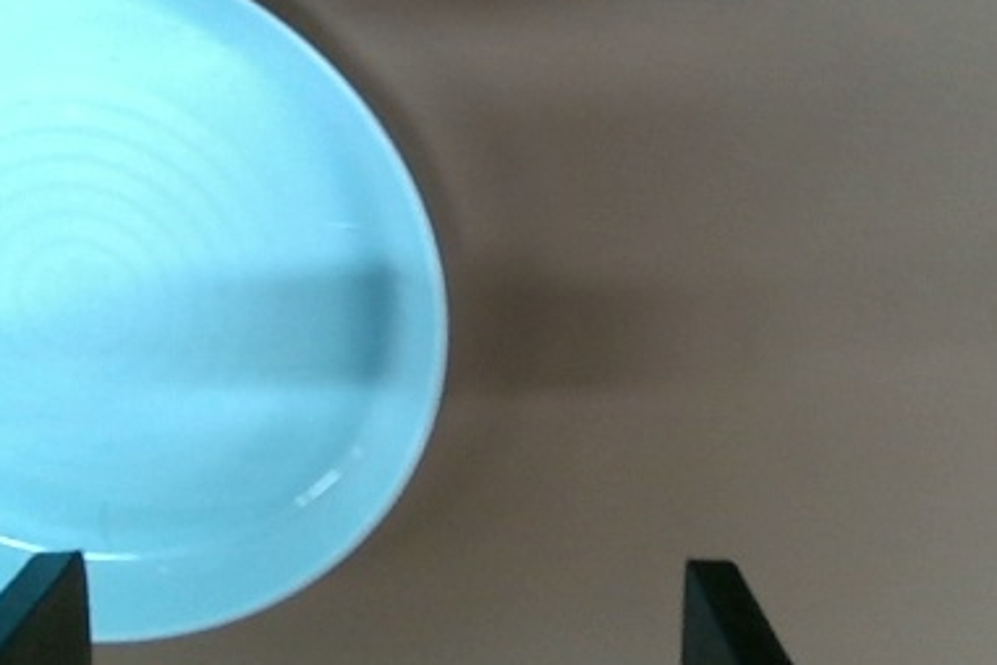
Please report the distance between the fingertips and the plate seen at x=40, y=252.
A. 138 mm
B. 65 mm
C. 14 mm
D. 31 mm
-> A. 138 mm
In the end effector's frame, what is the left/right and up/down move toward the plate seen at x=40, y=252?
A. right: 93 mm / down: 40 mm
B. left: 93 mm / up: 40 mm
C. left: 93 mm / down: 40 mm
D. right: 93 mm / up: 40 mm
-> B. left: 93 mm / up: 40 mm
